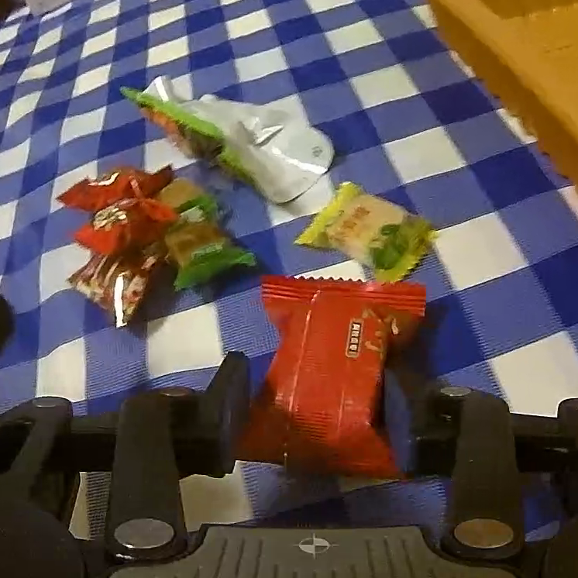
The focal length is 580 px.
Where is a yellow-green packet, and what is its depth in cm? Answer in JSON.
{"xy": [367, 232], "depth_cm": 20.1}
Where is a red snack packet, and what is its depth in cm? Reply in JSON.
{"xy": [335, 374], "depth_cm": 12.8}
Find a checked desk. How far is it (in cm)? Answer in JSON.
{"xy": [21, 126], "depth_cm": 33.6}
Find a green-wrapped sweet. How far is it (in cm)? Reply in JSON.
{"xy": [199, 246], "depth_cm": 20.9}
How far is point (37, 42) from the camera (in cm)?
42.8
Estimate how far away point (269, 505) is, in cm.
15.3
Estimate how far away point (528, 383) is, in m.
0.161
